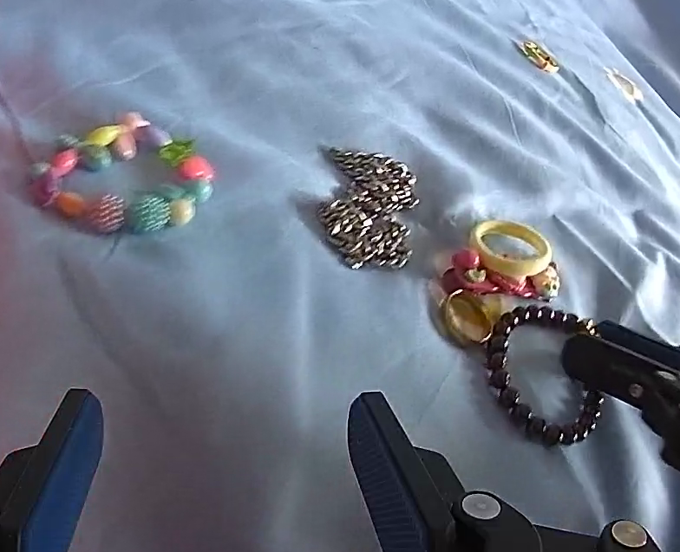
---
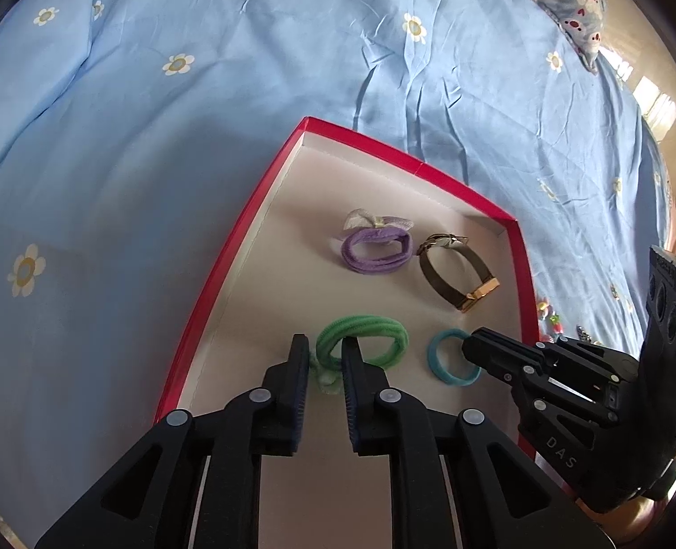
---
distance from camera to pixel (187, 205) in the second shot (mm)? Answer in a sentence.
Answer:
The range from the camera to pixel (187, 205) in the second shot is 167 mm.
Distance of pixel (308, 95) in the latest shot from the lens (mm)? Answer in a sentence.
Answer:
Along the camera's viewing axis, pixel (308, 95) in the latest shot is 279 mm out.
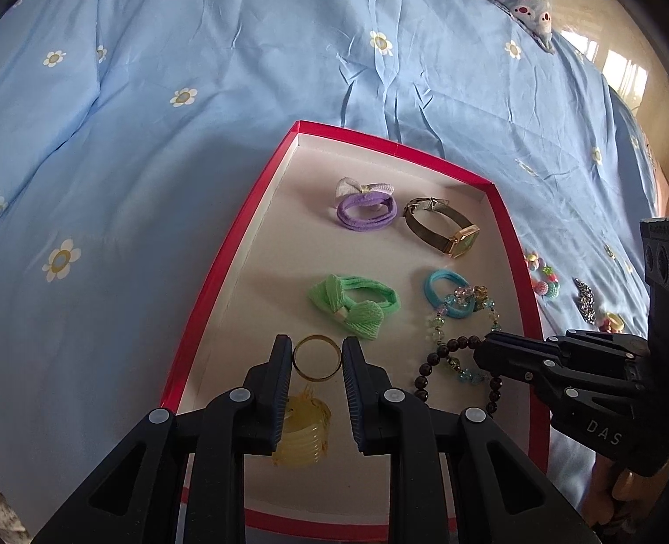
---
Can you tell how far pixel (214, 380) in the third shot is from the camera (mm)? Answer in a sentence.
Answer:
Pixel (214, 380) in the third shot is at a depth of 116 mm.
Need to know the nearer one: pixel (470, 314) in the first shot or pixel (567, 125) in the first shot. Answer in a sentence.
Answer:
Of pixel (470, 314) in the first shot and pixel (567, 125) in the first shot, the one in front from the camera's view is pixel (470, 314) in the first shot.
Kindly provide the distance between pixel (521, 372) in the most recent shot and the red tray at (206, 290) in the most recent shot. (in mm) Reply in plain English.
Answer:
Straight-line distance, pixel (521, 372) in the most recent shot to the red tray at (206, 290) in the most recent shot: 168 mm.
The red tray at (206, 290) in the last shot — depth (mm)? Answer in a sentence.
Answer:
The photo places the red tray at (206, 290) in the last shot at a depth of 117 mm.
